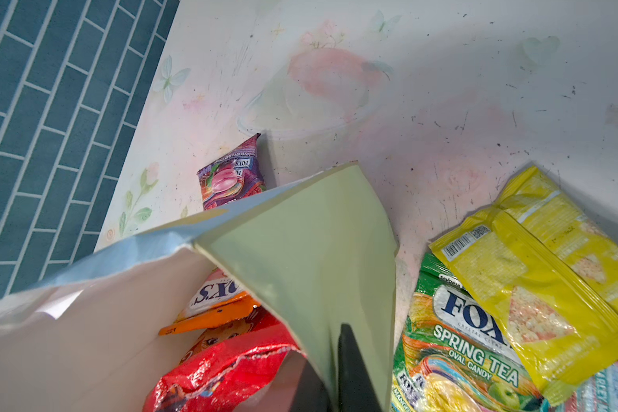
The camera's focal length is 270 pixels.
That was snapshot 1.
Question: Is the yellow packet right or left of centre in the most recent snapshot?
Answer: right

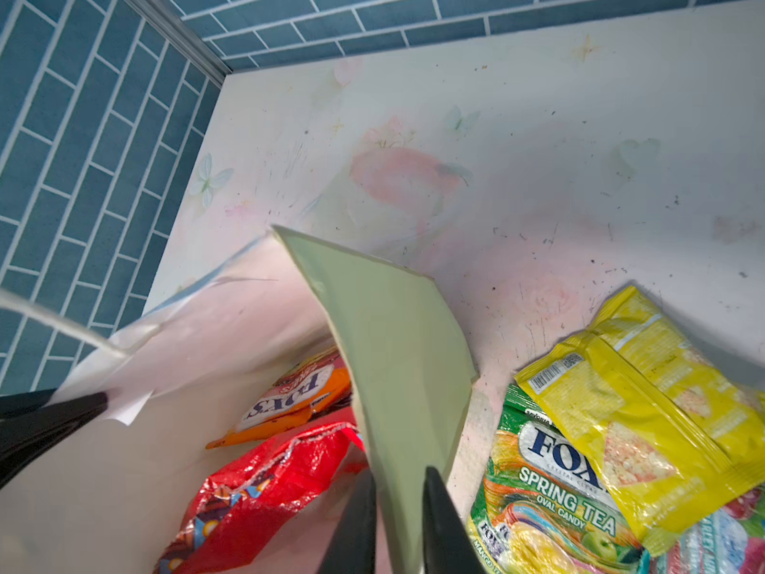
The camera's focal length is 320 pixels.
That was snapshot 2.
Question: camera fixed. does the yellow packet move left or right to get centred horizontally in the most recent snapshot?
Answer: left

